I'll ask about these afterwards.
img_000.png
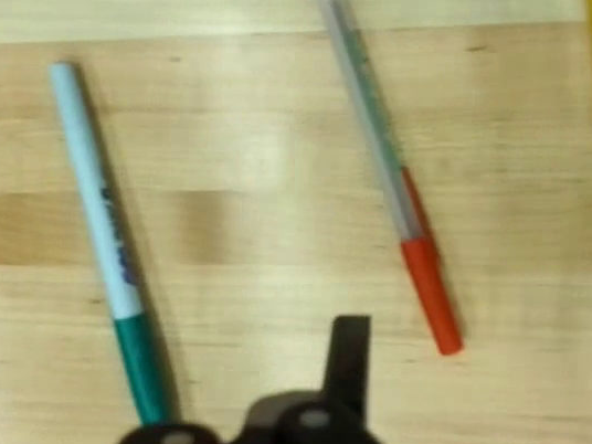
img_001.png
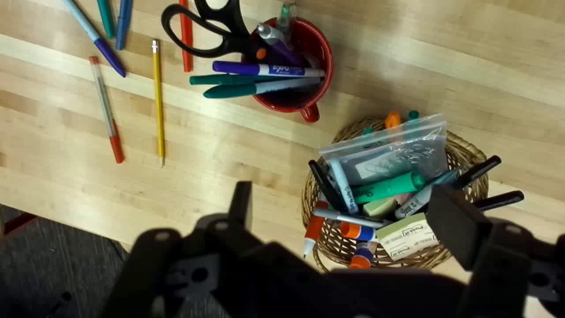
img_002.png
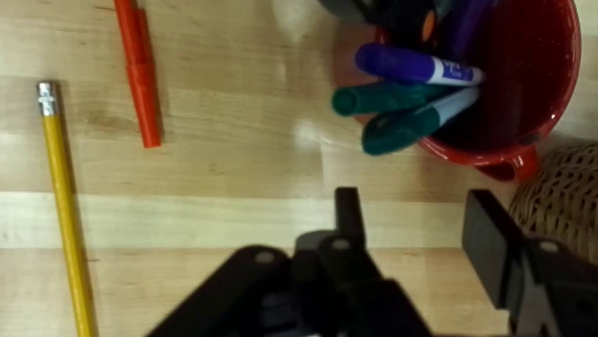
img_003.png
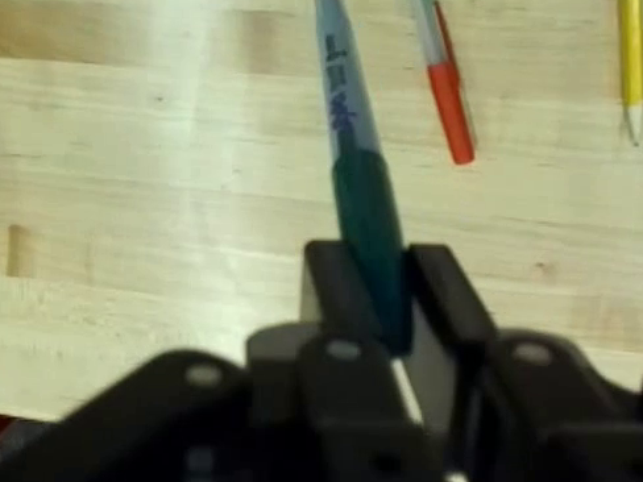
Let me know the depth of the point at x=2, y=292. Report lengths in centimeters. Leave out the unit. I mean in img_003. 46.0
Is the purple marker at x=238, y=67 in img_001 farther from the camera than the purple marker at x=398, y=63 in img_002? Yes.
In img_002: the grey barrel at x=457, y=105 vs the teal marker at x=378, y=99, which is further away grey barrel
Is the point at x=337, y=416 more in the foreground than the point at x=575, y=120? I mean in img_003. Yes.
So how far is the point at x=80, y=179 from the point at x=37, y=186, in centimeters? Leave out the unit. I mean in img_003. 2.2
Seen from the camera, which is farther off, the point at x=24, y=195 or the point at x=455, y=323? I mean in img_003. point at x=24, y=195
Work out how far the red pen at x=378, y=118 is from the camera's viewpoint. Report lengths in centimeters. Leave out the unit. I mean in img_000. 27.0
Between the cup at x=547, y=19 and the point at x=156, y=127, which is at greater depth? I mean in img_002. point at x=156, y=127
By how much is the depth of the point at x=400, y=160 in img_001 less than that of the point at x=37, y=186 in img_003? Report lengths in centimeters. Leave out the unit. 14.4
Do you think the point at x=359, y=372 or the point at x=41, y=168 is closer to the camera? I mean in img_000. point at x=359, y=372
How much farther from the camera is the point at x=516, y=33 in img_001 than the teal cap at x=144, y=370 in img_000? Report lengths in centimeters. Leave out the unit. 4.8
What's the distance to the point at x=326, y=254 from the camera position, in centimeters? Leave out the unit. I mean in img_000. 28.6
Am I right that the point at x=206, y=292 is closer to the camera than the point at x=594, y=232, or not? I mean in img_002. Yes.
